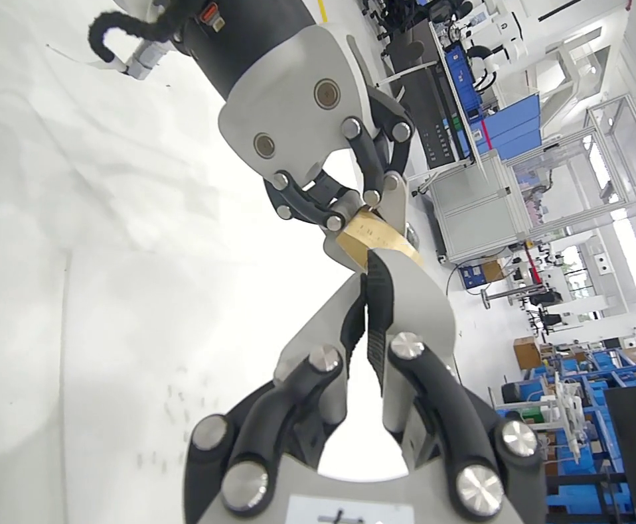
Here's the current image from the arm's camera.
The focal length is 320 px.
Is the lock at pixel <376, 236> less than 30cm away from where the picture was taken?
yes

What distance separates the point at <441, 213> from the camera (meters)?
The point at <441, 213> sits about 3.502m away.

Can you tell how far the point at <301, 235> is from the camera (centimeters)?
Roughly 42.0cm.

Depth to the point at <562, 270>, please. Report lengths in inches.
It's about 202.6in away.

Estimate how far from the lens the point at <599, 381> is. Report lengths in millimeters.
About 3604mm from the camera.

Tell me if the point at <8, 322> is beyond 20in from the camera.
no

